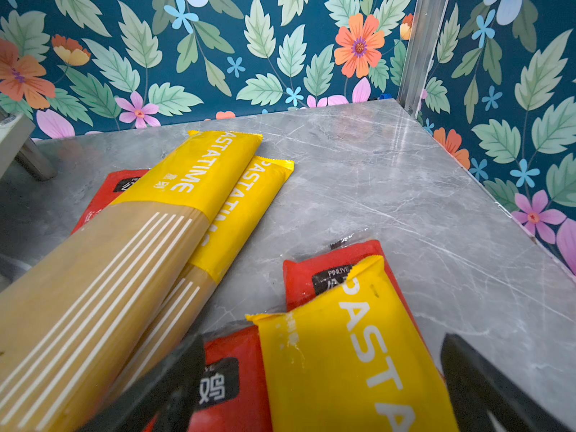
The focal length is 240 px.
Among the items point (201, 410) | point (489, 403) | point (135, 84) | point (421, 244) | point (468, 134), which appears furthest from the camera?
point (135, 84)

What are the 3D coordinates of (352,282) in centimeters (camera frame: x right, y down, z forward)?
(4.0, 3.7, 14.3)

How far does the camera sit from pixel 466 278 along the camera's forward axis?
0.184 m

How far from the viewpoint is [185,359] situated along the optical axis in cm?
8.5

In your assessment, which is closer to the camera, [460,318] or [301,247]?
[460,318]

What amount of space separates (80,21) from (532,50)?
21.70 inches

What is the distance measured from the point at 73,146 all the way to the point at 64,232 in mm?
174

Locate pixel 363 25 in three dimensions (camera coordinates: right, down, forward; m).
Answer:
(0.123, -0.286, 0.365)

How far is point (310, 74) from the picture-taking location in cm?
40.8

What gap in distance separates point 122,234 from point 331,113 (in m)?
0.331

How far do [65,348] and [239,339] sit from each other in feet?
0.259

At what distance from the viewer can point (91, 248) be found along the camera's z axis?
16.4 centimetres

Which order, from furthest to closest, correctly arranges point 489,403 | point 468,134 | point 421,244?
point 468,134 → point 421,244 → point 489,403

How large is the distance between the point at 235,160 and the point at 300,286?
0.469ft

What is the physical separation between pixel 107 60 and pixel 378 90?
17.05 inches

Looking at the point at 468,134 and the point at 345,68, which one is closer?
the point at 468,134

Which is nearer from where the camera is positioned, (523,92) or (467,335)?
(467,335)

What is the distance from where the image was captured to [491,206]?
0.754 feet

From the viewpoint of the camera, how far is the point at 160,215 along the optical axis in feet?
0.602

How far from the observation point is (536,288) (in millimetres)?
170

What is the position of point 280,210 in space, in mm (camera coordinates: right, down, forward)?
(-5, -6, 262)

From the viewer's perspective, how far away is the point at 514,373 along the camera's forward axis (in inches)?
5.54

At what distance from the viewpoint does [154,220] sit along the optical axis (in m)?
0.180
